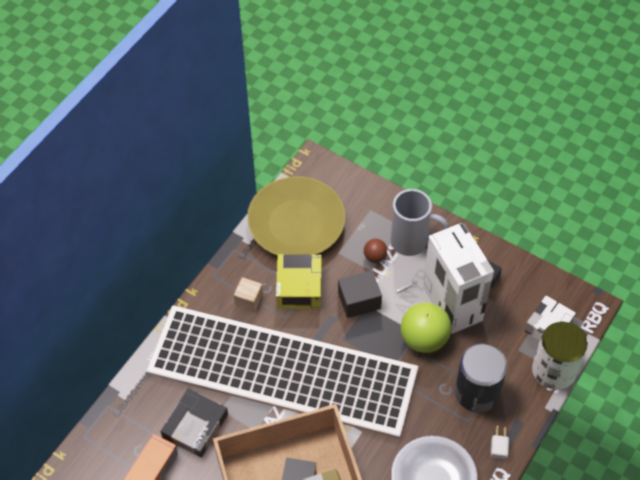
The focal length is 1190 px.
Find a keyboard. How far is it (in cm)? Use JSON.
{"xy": [283, 370], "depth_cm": 197.5}
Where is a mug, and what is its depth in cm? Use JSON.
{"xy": [412, 230], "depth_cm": 204.2}
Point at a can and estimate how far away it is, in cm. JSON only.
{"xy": [480, 377], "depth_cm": 186.2}
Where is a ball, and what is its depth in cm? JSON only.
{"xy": [375, 250], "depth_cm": 207.3}
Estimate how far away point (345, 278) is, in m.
2.034
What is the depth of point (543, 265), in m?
2.100
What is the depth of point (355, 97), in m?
3.253
